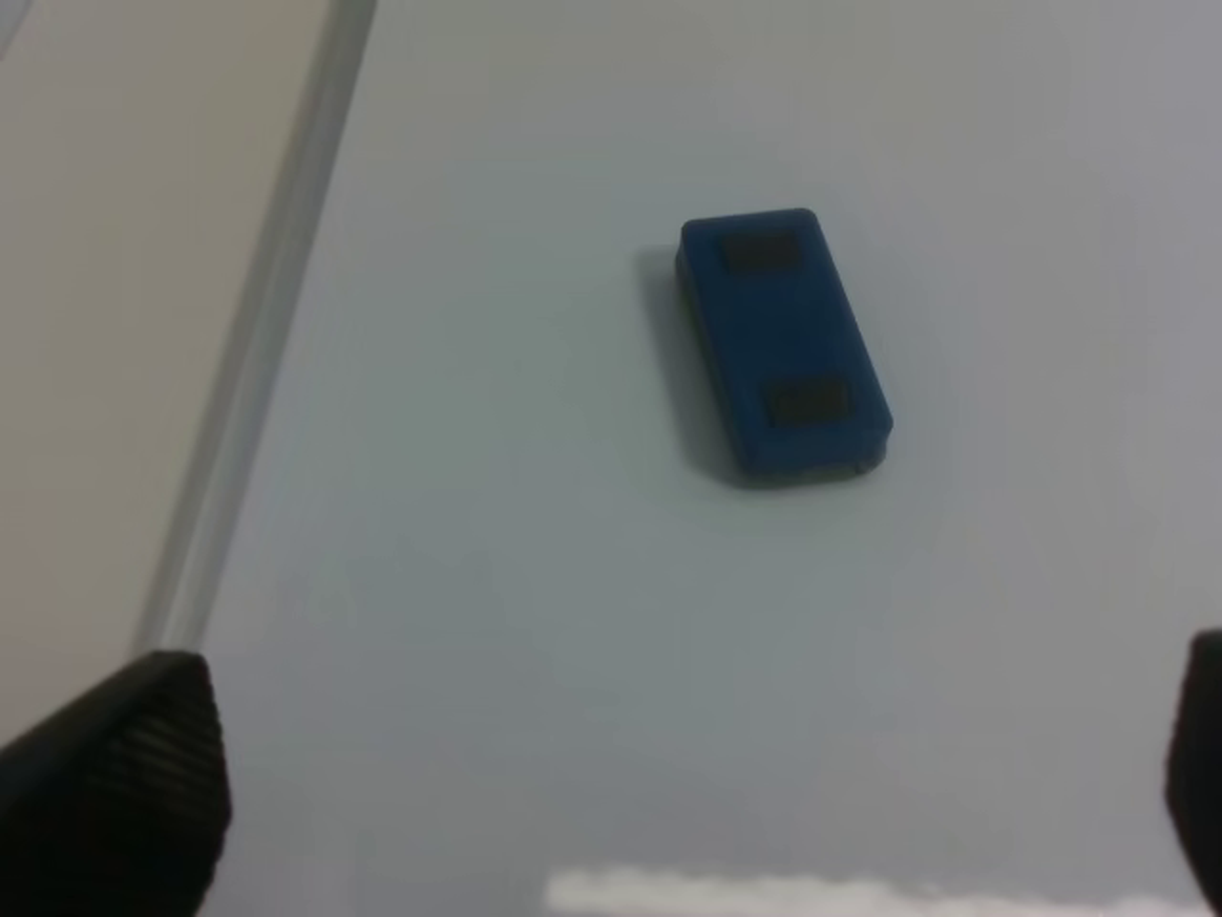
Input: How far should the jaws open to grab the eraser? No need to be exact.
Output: about 6 cm
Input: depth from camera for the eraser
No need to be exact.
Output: about 43 cm
